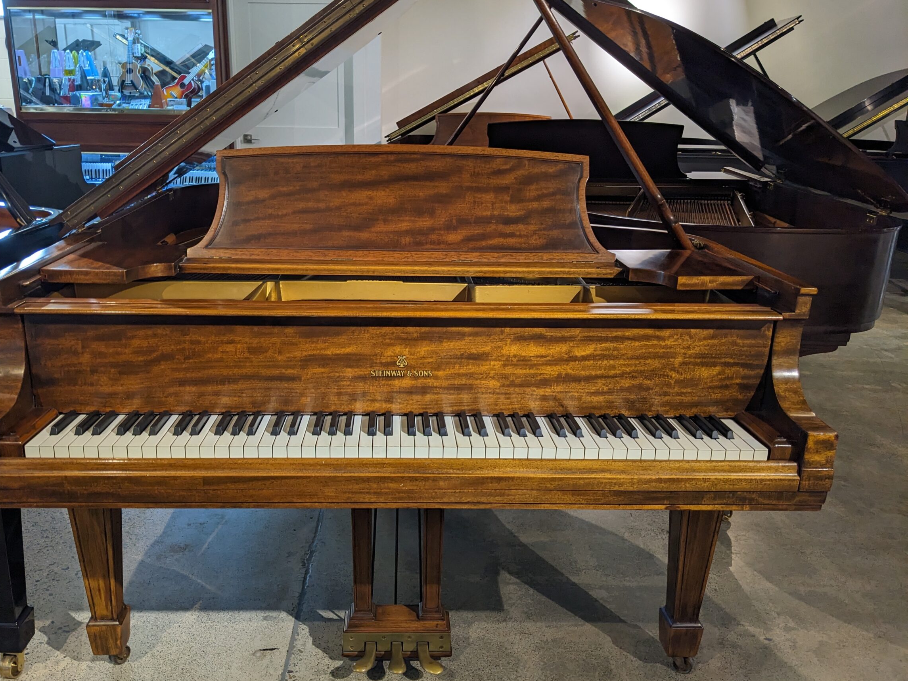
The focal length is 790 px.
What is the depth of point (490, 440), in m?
1.37
